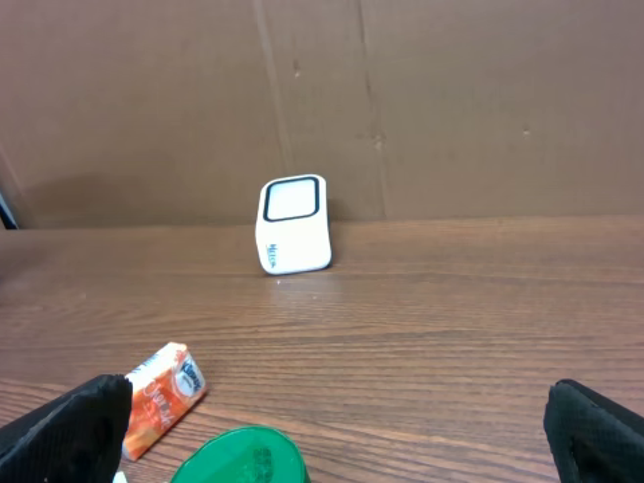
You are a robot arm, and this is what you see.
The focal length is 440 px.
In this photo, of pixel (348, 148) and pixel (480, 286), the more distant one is pixel (348, 148).
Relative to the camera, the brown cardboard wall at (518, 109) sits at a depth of 20.5 inches.
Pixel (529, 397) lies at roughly 12.2 inches from the camera.
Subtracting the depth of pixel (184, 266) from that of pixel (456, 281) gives -6.1 inches.
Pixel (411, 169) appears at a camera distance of 23.8 inches.
